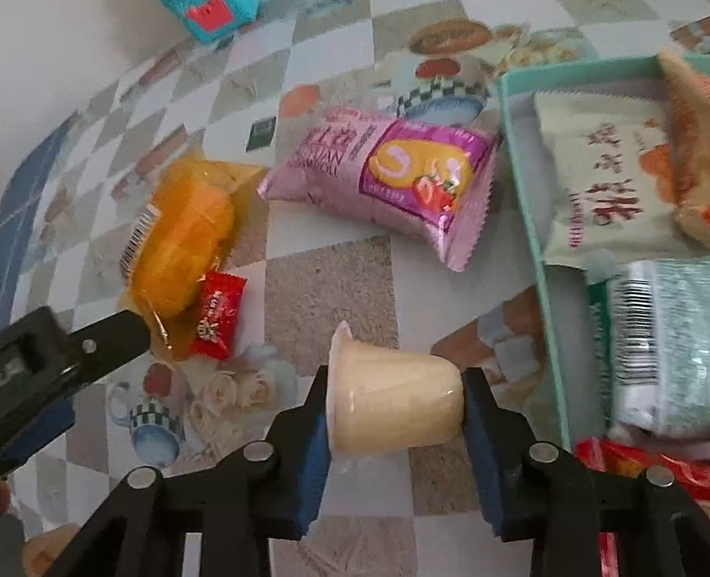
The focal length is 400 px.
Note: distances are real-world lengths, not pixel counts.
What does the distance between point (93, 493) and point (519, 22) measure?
1.401 feet

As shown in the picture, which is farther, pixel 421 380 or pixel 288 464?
pixel 421 380

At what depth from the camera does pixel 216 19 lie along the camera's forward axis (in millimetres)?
310

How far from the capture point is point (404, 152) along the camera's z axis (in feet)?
0.490

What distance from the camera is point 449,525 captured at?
0.132 metres

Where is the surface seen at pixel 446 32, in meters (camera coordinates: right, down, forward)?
(0.056, -0.167, 0.215)

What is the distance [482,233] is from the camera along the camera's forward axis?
0.165 meters

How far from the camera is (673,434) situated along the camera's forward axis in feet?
0.291

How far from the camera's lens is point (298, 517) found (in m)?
0.066

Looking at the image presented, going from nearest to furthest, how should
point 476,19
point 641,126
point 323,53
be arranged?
point 641,126, point 476,19, point 323,53

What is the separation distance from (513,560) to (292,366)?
12.7cm

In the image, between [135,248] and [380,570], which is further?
[135,248]

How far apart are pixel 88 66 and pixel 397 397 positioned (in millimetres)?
586

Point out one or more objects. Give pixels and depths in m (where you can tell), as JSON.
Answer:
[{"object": "cream jelly cup", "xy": [393, 401], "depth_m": 0.104}, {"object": "orange packet", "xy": [181, 237], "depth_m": 0.187}, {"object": "green tray", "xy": [524, 153]}]

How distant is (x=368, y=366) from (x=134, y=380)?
18.4cm

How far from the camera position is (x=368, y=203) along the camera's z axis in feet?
0.520

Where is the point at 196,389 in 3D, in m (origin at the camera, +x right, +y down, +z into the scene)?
(-0.085, 0.054, 0.197)

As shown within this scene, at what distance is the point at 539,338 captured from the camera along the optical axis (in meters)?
0.143
